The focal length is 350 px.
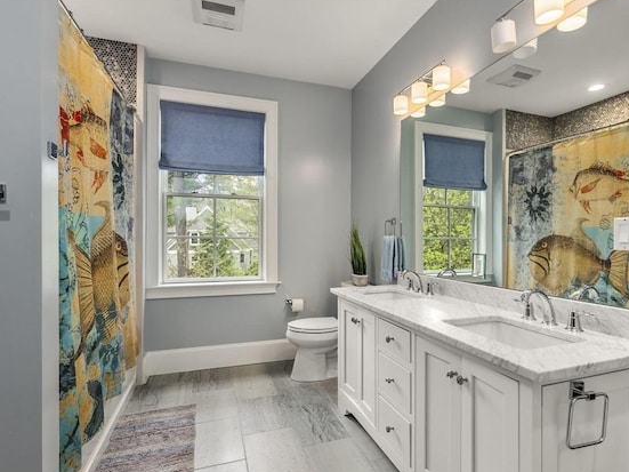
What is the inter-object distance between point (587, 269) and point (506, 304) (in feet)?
1.40

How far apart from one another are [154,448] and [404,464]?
52.1 inches

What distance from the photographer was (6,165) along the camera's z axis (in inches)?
42.1

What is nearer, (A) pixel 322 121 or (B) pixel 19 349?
(B) pixel 19 349

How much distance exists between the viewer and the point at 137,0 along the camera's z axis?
2.23m

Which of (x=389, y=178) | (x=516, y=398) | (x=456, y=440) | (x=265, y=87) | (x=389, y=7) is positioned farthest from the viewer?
(x=265, y=87)

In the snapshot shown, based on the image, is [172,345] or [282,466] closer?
[282,466]

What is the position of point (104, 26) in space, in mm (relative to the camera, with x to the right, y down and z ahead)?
(-1458, -1456, 2521)

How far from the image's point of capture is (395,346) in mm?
1671

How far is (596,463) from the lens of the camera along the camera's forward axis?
3.39 feet

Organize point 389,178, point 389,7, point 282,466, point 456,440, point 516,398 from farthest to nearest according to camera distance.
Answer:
point 389,178, point 389,7, point 282,466, point 456,440, point 516,398

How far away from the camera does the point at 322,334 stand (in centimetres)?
268

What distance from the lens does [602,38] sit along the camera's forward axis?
130 cm

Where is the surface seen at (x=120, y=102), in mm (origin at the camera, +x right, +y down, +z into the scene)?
(-1186, -820, 2215)

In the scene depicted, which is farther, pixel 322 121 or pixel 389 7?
pixel 322 121

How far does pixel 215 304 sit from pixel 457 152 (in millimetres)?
2259

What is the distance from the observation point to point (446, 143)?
213 cm

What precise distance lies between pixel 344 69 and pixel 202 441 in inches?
115

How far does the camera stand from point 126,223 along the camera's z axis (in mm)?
2312

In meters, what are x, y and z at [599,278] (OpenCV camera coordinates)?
(1.06, 0.16, 1.27)

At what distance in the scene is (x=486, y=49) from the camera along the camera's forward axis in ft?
6.01

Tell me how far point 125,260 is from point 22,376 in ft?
4.03

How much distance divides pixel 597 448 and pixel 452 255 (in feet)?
3.88
